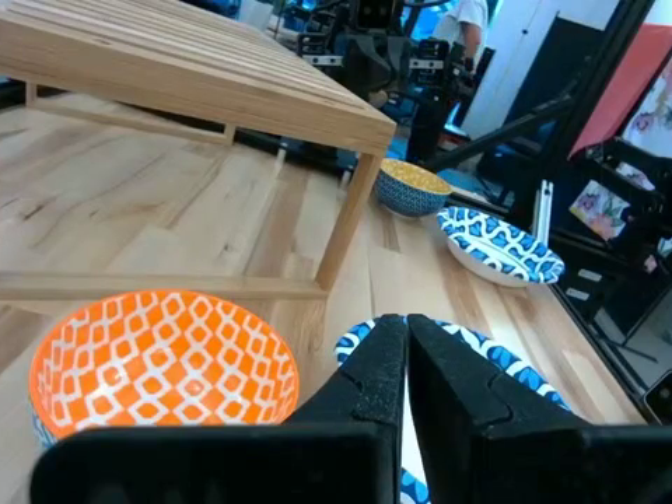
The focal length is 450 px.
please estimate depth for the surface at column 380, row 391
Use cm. 6.7 cm
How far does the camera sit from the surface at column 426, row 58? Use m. 0.622 m
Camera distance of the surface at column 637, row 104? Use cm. 311.5 cm
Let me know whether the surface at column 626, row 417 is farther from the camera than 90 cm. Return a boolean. false
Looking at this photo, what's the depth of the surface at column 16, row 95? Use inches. 23.0 in
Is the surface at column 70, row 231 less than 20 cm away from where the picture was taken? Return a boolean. false
